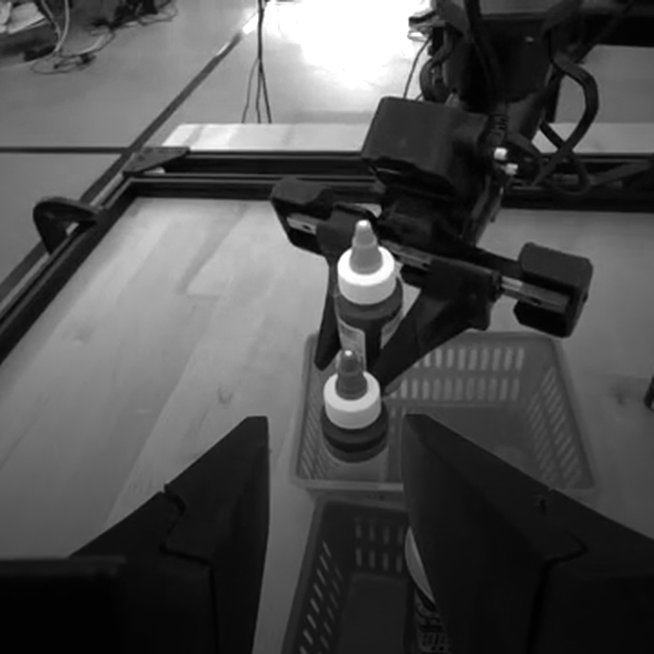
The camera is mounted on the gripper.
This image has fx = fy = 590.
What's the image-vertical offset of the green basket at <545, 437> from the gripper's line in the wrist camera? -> down by 11.4 centimetres
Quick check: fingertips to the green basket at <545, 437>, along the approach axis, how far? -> 19.7 centimetres
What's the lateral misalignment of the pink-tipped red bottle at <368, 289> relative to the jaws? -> right by 3.1 centimetres
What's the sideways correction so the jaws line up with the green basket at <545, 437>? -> right by 14.2 centimetres
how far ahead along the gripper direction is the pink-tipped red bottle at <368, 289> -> 16.8 centimetres
